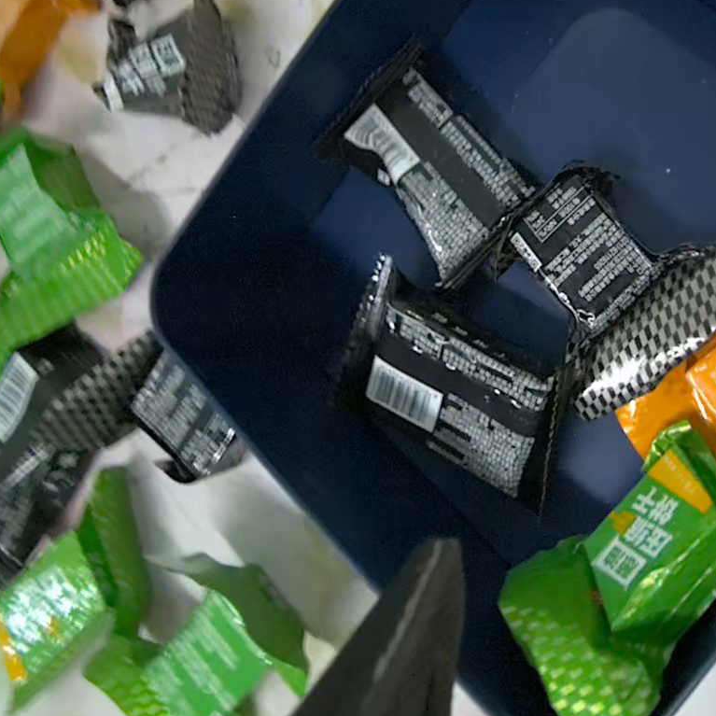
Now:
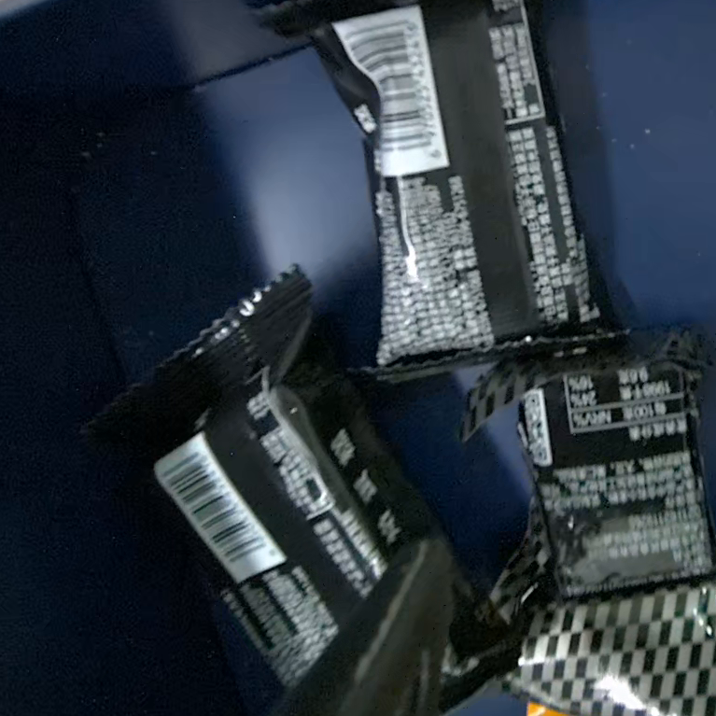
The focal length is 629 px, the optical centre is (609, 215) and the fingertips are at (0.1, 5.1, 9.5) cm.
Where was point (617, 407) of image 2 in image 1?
[556, 214]
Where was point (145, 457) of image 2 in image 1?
[361, 399]
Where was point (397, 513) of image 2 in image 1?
[487, 340]
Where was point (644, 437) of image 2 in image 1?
[576, 220]
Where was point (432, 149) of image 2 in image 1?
[409, 157]
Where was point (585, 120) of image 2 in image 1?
[482, 111]
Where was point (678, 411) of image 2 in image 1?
[585, 196]
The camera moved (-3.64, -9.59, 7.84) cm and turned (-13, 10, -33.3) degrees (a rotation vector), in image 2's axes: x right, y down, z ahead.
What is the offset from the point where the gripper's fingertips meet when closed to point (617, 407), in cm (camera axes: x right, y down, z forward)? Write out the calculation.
Same point in image 1: (556, 214)
Lens distortion: small
Corrected for the turn = (556, 214) rotated by (13, -10, 33.3) degrees = (497, 11)
Disparity in y = 11 - 407 = -396 px
Pixels from centre = 11 - 215 = -204 px
Depth = (focal length * move down - pixels from centre * move ahead) / disparity = (629 * (-9.59) - (-204) * 7.84) / (-396) = (-6032.11 - (-1599.36)) / (-396) = -4432.75 / (-396) = 11.2 cm
Right of the camera ≈ 0.1 cm
Down from the camera ≈ 3.2 cm
Offset = (right, down, depth) - fingertips = (0.1, 3.2, 11.2) - (0.1, 5.1, 9.5) = (0.0, -1.9, 1.7) cm
Would closing now pinch that exact spot? no
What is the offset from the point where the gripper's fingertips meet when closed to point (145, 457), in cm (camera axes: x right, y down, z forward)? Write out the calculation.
Same point in image 1: (361, 399)
Lens distortion: small
Corrected for the turn = (361, 399) rotated by (13, -10, 33.3) degrees = (207, 58)
Disparity in y = 58 - 457 = -399 px
Pixels from centre = 58 - 215 = -157 px
Depth = (focal length * move down - pixels from centre * move ahead) / disparity = (629 * (-9.59) - (-157) * 7.84) / (-399) = (-6032.11 - (-1230.88)) / (-399) = -4801.23 / (-399) = 12.0 cm
Right of the camera ≈ -8.9 cm
Down from the camera ≈ 4.3 cm
Offset = (right, down, depth) - fingertips = (-8.9, 4.3, 12.0) - (0.1, 5.1, 9.5) = (-9.0, -0.8, 2.5) cm
Would closing now pinch that exact spot? no
